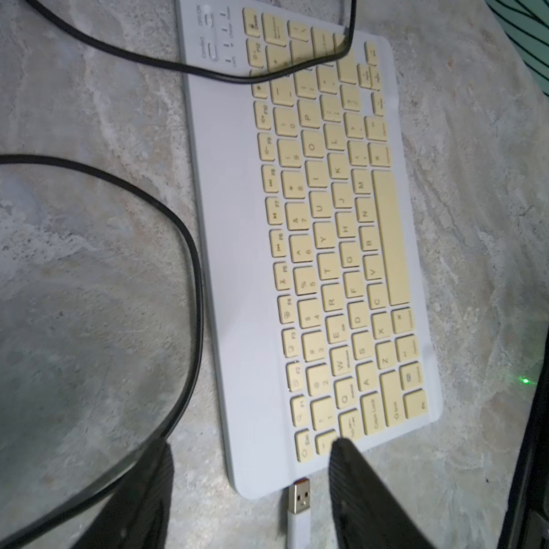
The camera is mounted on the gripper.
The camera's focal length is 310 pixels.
The axial distance from the jaws to the yellow-keyed keyboard located at (320,136) is 5.5 in.
Aligning the TCP with the yellow-keyed keyboard located at (320,136) requires a shift to the right.
To point straight at the yellow-keyed keyboard located at (320,136), the robot's hand shifts in its camera picture up.
